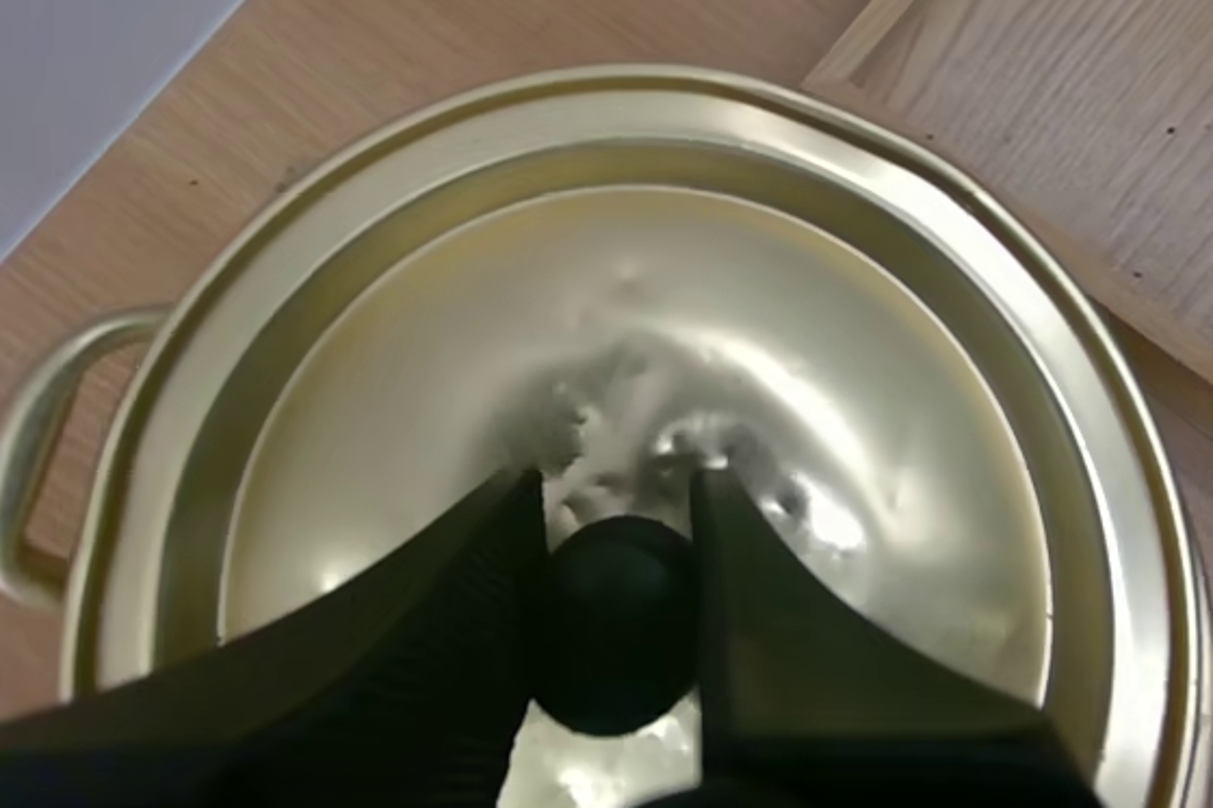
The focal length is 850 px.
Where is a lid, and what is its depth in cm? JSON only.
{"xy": [618, 278], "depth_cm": 14.3}
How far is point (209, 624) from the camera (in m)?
0.135
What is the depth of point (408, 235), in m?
0.142
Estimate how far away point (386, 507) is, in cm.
14.0
